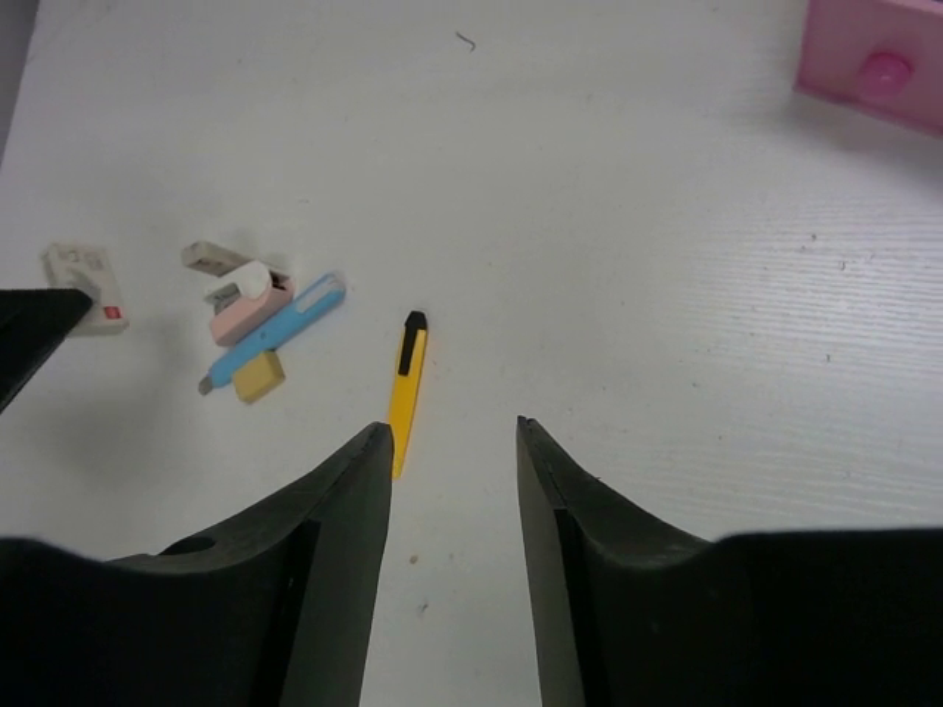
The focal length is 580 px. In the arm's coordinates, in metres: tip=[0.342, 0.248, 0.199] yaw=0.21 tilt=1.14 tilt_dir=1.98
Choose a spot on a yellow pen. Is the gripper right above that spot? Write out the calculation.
Yellow pen: at (410, 374)
Where the gripper would land: (598, 460)
Offset right in the image ~ -0.106 m
Offset up in the image ~ 0.053 m
Image right, in the arm's axes = (cos(yaw), sin(yaw)) = (cos(0.21), sin(0.21)) = (0.978, 0.208)
Image up, in the arm's axes = (-sin(yaw), cos(yaw)) = (-0.208, 0.978)
Move = offset right * image right + offset up * image up = -0.106 * (0.978, 0.208) + 0.053 * (-0.208, 0.978) = (-0.115, 0.030) m
New position = tip + move = (0.342, 0.248) + (-0.115, 0.030) = (0.227, 0.278) m
Length of the move = sqrt((-0.115)**2 + 0.030**2) = 0.119 m
Lined up (within 0.02 m)? 0.119 >= 0.02, so no
